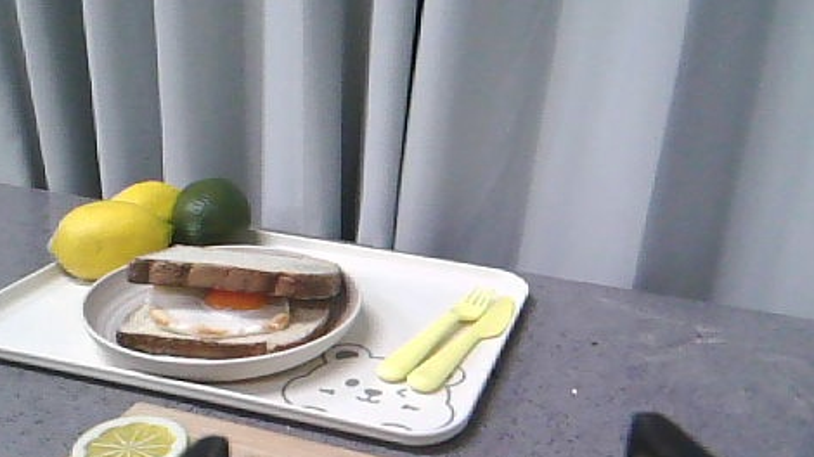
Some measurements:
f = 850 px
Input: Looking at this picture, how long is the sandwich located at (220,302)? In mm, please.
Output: 140 millimeters
